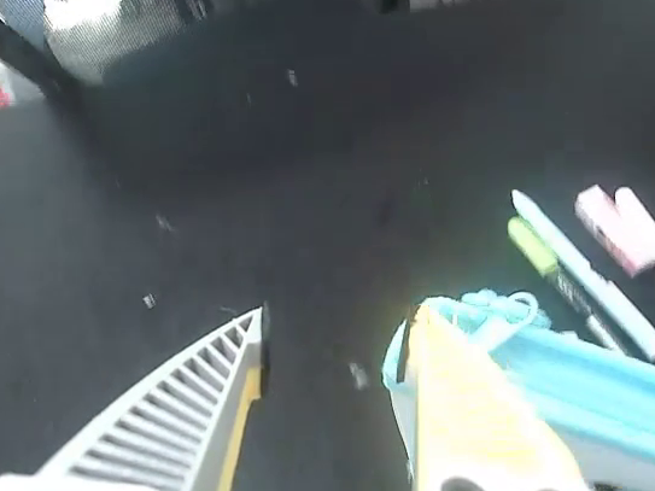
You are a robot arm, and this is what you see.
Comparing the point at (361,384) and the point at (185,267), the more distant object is the point at (185,267).
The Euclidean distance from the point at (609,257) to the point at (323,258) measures 19.4 centimeters.
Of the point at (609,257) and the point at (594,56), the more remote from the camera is the point at (594,56).
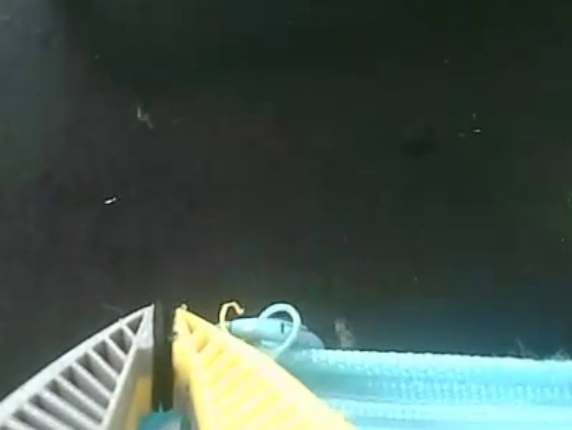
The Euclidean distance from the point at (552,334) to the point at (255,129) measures 17.9 centimeters.
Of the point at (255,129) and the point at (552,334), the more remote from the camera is the point at (255,129).
